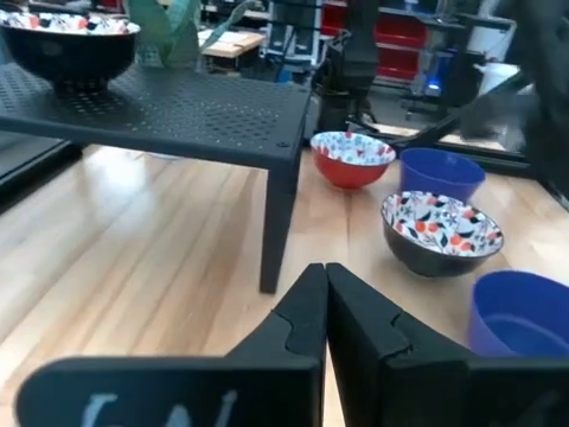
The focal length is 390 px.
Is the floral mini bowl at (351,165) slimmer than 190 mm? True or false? true
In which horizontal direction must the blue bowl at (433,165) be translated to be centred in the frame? left
